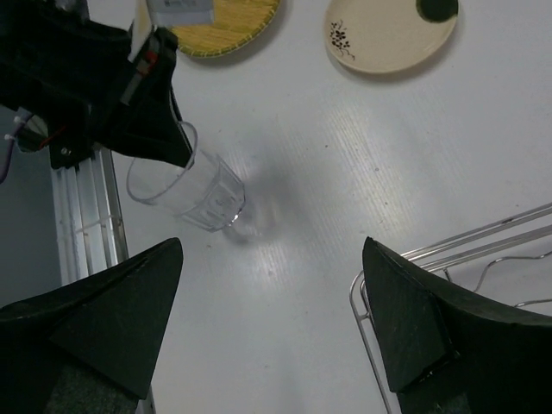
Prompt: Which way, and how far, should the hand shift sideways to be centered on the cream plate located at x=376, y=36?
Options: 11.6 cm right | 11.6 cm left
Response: 11.6 cm right

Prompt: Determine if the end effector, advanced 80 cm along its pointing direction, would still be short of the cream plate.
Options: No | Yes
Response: No

